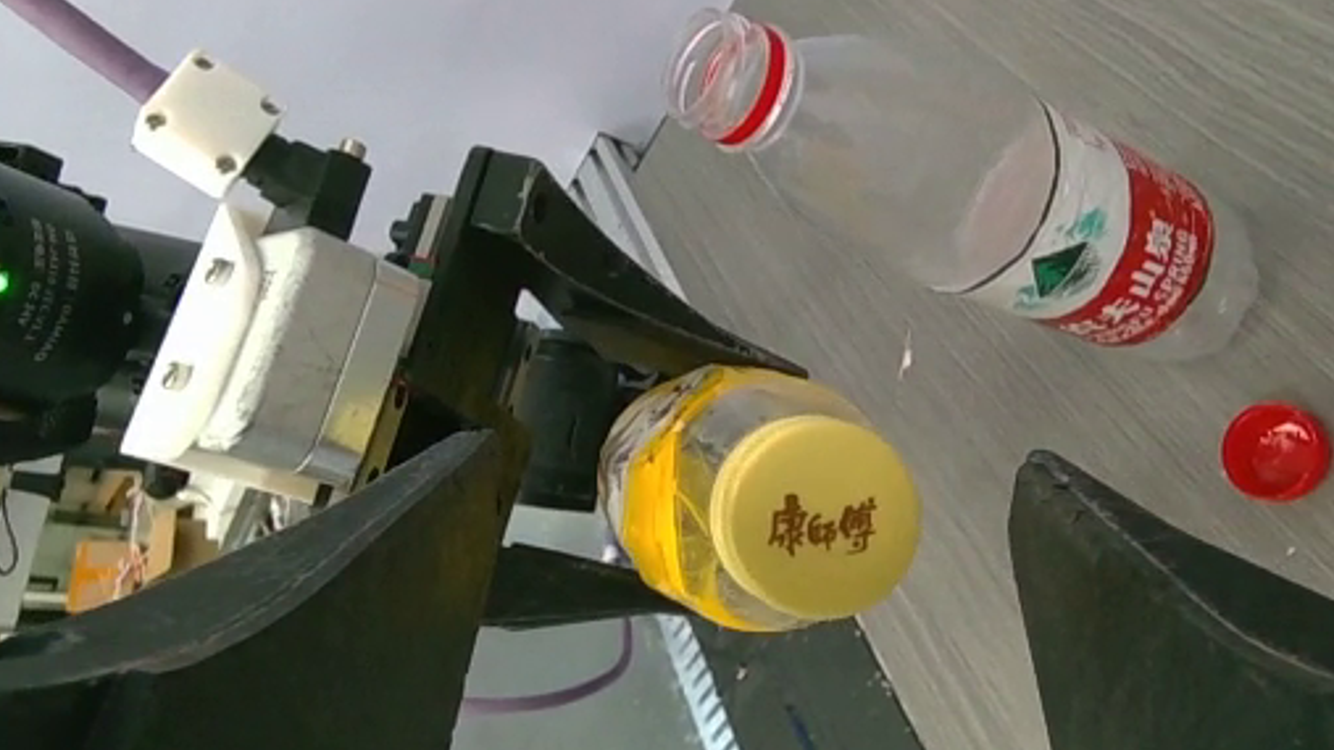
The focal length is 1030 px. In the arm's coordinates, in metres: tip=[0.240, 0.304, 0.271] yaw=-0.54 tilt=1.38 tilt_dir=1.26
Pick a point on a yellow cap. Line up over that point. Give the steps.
Yellow cap: pixel (814, 496)
Where the gripper would land: (750, 460)
Offset right in the image: about 0.005 m
Offset up in the image: about -0.005 m
Image right, in the arm's axes = (cos(yaw), sin(yaw)) = (cos(-0.54), sin(-0.54)) = (0.858, -0.514)
Image up, in the arm's axes = (-sin(yaw), cos(yaw)) = (0.514, 0.858)
Move = offset right * image right + offset up * image up = 0.005 * (0.858, -0.514) + (-0.005) * (0.514, 0.858) = (0.002, -0.007) m
Goal = tip + move = (0.240, 0.304) + (0.002, -0.007) = (0.242, 0.297) m
Length of the move = sqrt(0.002^2 + (-0.007)^2) = 0.007 m
Lined up already (within 0.02 m)? 0.007 < 0.02, so yes
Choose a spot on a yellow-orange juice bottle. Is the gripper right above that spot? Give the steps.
Yellow-orange juice bottle: pixel (756, 501)
Where the gripper would land: (750, 460)
Offset right in the image: about 0.000 m
Offset up in the image: about -0.006 m
Image right, in the arm's axes = (cos(yaw), sin(yaw)) = (cos(-0.54), sin(-0.54)) = (0.858, -0.514)
Image up, in the arm's axes = (-sin(yaw), cos(yaw)) = (0.514, 0.858)
Move = offset right * image right + offset up * image up = 0.000 * (0.858, -0.514) + (-0.006) * (0.514, 0.858) = (-0.003, -0.005) m
Goal = tip + move = (0.240, 0.304) + (-0.003, -0.005) = (0.237, 0.299) m
Length of the move = sqrt((-0.003)^2 + (-0.005)^2) = 0.006 m
Lined up (within 0.02 m)? 0.006 < 0.02, so yes
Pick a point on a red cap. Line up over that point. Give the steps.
Red cap: pixel (1277, 448)
Where the gripper would land: (750, 460)
Offset right in the image: about -0.029 m (measured in the arm's xy plane; from this camera angle, the point appears right of the landing spot)
Offset up in the image: about 0.057 m
Image right, in the arm's axes = (cos(yaw), sin(yaw)) = (cos(-0.54), sin(-0.54)) = (0.858, -0.514)
Image up, in the arm's axes = (-sin(yaw), cos(yaw)) = (0.514, 0.858)
Move = offset right * image right + offset up * image up = -0.029 * (0.858, -0.514) + 0.057 * (0.514, 0.858) = (0.004, 0.064) m
Goal = tip + move = (0.240, 0.304) + (0.004, 0.064) = (0.244, 0.368) m
Length of the move = sqrt(0.004^2 + 0.064^2) = 0.064 m
Lined up already (within 0.02 m)? 0.064 >= 0.02, so no
